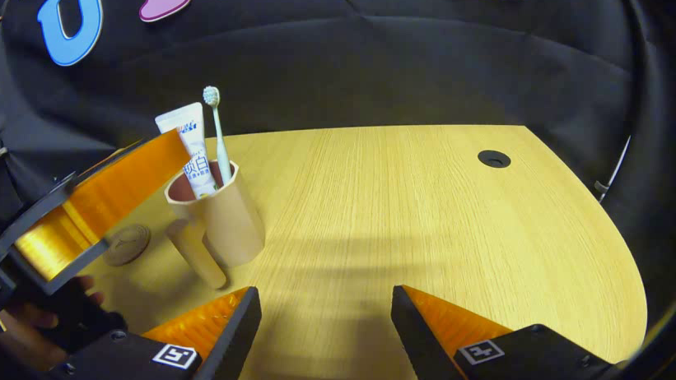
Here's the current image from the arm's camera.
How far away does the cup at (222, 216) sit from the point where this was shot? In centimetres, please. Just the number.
20.2
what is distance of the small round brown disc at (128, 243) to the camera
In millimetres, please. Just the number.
280
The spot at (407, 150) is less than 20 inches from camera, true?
yes
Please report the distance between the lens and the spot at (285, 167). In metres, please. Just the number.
0.396
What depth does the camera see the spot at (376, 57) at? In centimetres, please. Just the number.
37.8
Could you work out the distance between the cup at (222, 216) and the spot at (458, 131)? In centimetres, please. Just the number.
41.4
